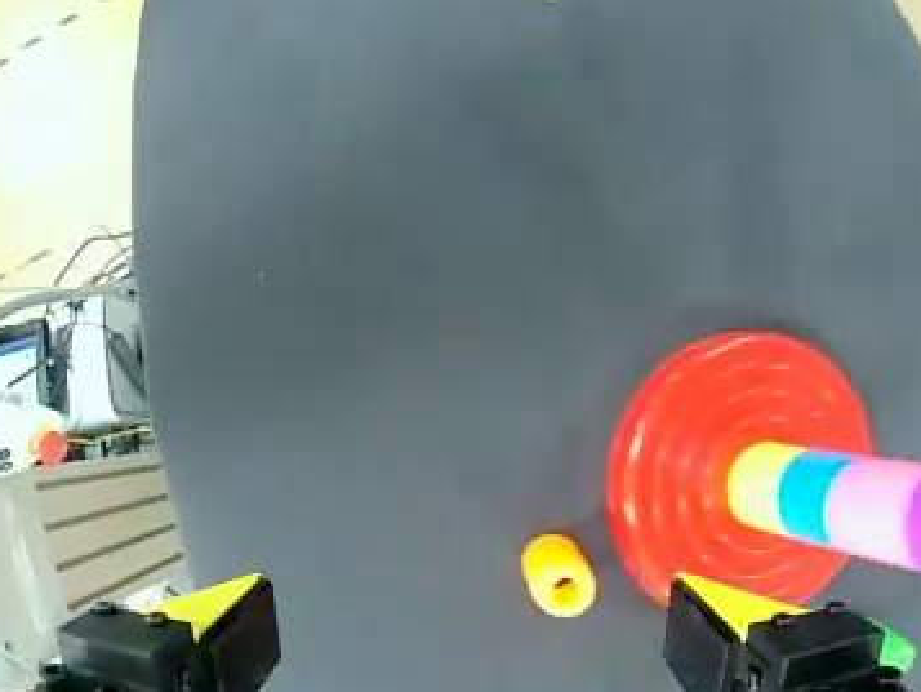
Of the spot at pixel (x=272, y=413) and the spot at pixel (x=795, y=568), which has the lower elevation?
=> spot at pixel (x=272, y=413)
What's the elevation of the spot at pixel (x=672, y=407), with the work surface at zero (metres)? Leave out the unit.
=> 0.020
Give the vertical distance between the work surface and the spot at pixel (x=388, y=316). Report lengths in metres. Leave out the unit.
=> 0.000
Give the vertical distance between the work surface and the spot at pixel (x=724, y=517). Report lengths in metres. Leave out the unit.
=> 0.023
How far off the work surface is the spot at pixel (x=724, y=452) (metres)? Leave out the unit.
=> 0.022
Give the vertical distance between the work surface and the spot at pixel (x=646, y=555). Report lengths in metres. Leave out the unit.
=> 0.021
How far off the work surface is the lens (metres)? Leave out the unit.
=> 0.293
